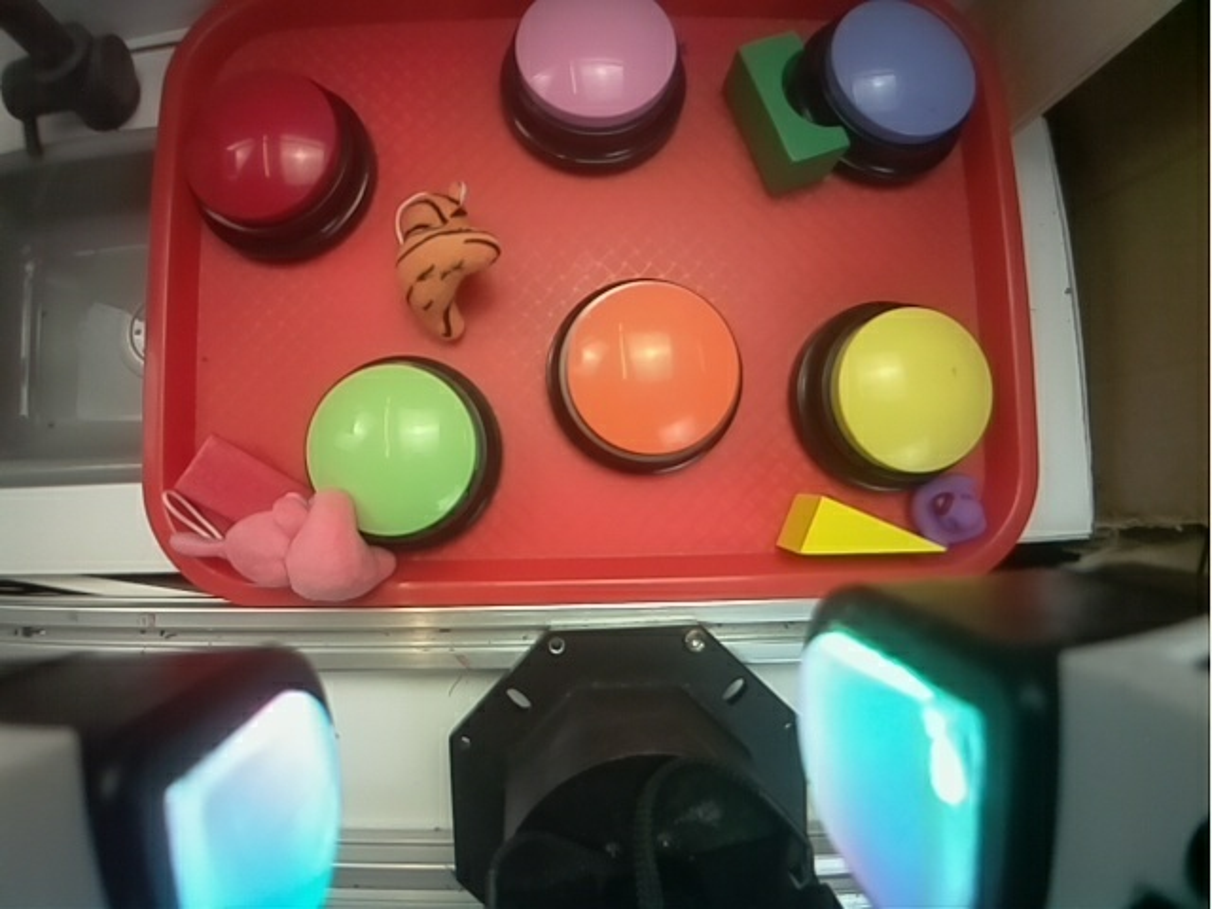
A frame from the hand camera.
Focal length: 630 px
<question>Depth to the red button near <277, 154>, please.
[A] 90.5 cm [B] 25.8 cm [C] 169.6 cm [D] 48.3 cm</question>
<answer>B</answer>
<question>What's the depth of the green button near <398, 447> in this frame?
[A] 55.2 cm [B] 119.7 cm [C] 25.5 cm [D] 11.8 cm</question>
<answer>C</answer>
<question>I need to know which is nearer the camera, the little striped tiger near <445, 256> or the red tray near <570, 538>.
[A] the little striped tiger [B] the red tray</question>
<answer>A</answer>
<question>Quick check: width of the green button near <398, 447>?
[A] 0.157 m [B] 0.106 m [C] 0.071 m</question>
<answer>C</answer>
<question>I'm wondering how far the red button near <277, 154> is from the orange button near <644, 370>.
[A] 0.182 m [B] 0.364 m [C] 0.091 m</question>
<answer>A</answer>
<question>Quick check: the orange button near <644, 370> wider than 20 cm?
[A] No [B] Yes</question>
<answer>A</answer>
